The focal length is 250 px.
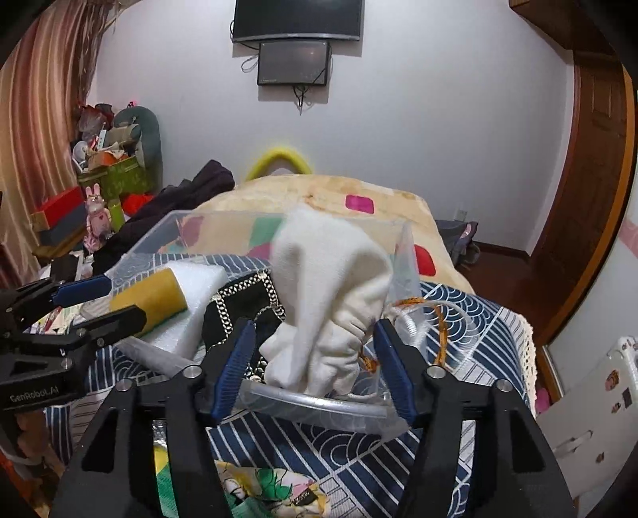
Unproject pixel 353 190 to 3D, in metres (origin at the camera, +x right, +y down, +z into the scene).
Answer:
(0.134, -0.242, 0.771)

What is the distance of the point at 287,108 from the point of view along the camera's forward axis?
1.239m

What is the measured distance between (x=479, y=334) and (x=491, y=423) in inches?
6.83

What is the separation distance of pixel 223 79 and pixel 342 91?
730mm

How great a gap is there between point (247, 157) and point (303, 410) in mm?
1580

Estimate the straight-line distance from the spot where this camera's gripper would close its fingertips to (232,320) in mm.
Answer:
97

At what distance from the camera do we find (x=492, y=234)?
5.190 ft

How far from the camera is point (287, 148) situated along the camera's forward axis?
4.575ft

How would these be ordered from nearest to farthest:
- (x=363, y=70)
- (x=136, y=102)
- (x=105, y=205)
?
(x=105, y=205) < (x=363, y=70) < (x=136, y=102)

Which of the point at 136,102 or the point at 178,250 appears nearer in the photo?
the point at 178,250

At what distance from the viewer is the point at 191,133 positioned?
134.2 centimetres

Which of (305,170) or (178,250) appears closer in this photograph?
(178,250)

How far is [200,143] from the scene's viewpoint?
1.385 m

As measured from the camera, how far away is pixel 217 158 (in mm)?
1451

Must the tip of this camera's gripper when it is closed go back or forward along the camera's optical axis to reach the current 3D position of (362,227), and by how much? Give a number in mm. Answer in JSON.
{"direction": "forward", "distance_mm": 85}

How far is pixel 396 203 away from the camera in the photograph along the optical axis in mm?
733

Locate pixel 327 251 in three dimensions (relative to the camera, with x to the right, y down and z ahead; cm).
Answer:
(0.7, -0.6, 11.4)

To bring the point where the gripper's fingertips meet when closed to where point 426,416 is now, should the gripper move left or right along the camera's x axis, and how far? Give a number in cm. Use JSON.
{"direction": "right", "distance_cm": 3.4}

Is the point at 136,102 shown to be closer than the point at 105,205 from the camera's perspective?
No

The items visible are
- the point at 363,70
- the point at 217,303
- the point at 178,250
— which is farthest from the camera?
the point at 363,70

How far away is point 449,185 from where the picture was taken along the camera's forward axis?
55.75 inches

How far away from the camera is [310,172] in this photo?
1460 millimetres

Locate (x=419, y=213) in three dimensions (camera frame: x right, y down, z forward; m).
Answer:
(0.339, -0.161, 0.715)

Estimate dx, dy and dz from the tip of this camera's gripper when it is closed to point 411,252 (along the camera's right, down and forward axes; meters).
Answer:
(0.073, -0.046, 0.044)

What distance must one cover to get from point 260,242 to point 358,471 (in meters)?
0.222

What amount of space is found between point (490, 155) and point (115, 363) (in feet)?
6.401

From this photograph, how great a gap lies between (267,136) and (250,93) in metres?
0.308
